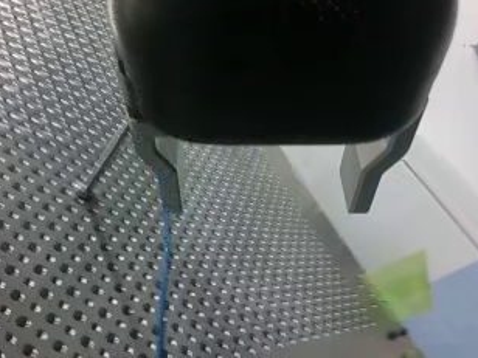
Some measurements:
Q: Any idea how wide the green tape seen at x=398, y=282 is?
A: The real width of the green tape seen at x=398, y=282 is roughly 6.9 cm.
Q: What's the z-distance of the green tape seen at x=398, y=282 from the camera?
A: Relative to the camera, the green tape seen at x=398, y=282 sits at a depth of 64.8 cm.
